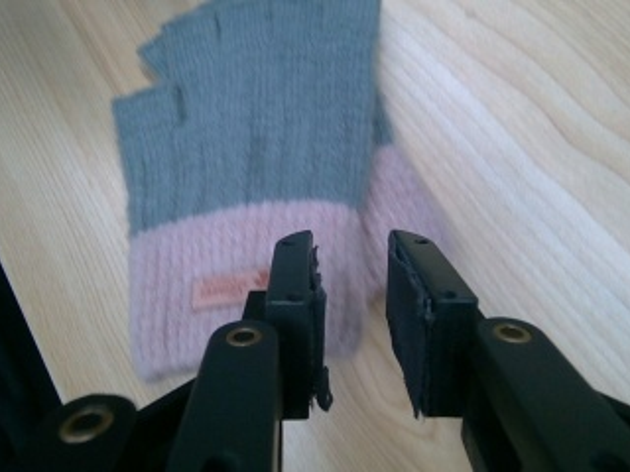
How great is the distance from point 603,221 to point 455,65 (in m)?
0.085

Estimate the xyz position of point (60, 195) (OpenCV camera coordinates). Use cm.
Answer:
(-11.6, -1.8, 19.3)

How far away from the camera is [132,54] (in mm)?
204

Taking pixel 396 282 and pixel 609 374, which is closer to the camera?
pixel 396 282

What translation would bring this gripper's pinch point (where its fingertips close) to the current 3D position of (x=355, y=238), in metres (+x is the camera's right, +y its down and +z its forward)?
(0.006, -0.005, 0.039)

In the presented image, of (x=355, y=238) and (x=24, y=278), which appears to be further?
(x=24, y=278)

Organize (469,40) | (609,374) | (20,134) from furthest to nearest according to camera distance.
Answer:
(20,134)
(469,40)
(609,374)

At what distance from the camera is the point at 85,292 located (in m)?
0.181

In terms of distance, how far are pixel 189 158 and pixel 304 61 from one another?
6.3 centimetres

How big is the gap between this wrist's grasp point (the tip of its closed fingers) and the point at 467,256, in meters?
0.071

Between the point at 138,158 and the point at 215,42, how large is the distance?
6.2 centimetres

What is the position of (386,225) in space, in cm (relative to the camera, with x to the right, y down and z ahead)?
(2.6, -0.4, 15.4)

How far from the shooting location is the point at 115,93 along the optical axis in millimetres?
200

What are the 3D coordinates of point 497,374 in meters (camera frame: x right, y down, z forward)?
(0.027, 0.020, 0.062)

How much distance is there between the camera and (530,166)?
0.168m

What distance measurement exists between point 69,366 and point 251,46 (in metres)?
0.156

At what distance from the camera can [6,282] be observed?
0.216 m

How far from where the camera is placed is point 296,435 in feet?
0.515

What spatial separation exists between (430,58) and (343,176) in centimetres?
7.1

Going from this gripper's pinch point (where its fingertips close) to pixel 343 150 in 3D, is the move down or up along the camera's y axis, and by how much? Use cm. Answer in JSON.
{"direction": "up", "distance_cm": 3.9}

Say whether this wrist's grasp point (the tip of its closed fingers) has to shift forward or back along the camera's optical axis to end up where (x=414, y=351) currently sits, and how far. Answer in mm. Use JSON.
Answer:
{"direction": "back", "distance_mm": 30}

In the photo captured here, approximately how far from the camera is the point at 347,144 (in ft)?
0.540

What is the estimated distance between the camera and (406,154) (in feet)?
0.574

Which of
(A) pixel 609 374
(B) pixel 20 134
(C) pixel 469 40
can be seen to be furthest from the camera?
(B) pixel 20 134

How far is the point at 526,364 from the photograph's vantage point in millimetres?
62

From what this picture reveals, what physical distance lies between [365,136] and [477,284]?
0.231ft
